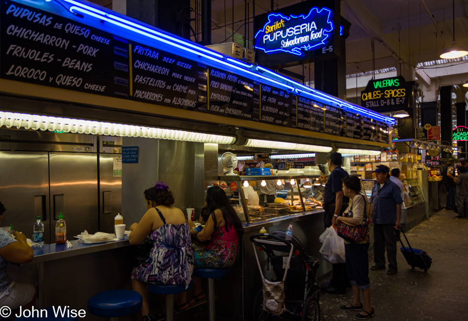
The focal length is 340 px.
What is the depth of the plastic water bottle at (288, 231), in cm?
390.6
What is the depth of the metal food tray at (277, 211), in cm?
550.8
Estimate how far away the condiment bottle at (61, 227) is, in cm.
335.7
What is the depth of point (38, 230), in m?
3.35
